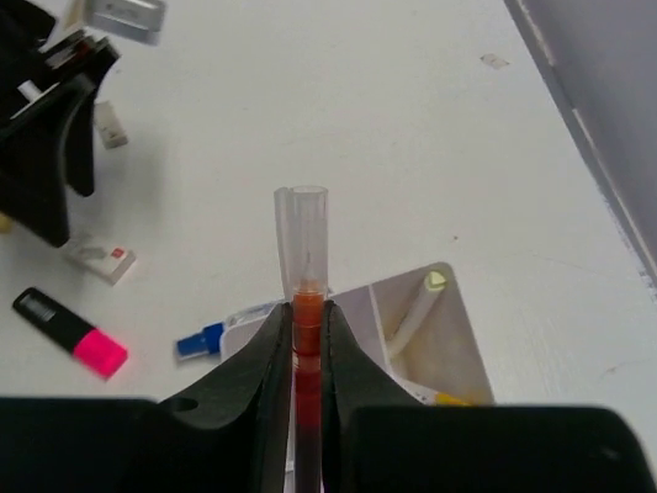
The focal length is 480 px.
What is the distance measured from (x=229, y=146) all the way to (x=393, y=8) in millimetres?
306

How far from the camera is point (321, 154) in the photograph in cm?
50.0

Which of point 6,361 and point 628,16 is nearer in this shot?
point 6,361

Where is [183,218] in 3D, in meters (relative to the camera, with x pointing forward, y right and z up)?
(0.451, -0.136, 0.026)

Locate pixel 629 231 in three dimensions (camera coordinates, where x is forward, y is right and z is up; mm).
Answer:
(482, 303, 15)

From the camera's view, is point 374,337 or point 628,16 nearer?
point 374,337

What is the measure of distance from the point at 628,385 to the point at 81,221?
19.68 inches

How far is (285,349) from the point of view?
110 mm

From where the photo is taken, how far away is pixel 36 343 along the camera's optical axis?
384mm

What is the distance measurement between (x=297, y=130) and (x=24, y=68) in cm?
27.0

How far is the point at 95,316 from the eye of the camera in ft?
1.307

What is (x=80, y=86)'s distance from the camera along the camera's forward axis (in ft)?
0.928

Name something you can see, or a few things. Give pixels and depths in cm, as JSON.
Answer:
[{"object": "pale pen", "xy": [412, 312], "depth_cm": 31.9}, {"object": "slim red pen", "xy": [306, 330], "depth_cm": 13.5}]

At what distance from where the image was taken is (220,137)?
503mm

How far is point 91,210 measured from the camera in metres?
0.450

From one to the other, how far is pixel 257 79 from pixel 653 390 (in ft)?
1.619

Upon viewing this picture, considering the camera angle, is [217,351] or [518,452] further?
[217,351]

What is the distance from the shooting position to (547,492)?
30 mm
